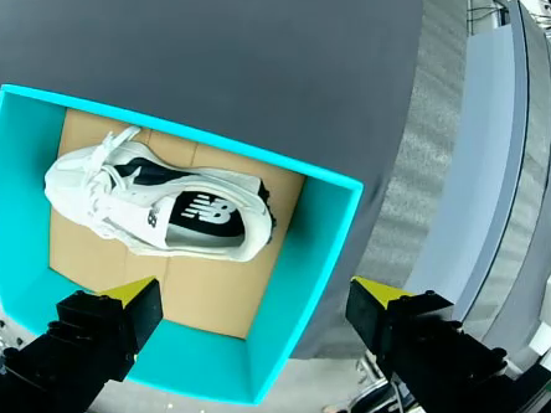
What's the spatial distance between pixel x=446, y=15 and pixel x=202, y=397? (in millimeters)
721mm
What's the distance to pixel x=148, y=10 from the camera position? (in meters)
0.253m
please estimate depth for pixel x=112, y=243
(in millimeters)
321mm
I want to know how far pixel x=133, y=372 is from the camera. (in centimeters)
24.1cm
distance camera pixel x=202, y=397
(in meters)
0.253m
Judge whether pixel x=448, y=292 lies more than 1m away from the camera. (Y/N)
N
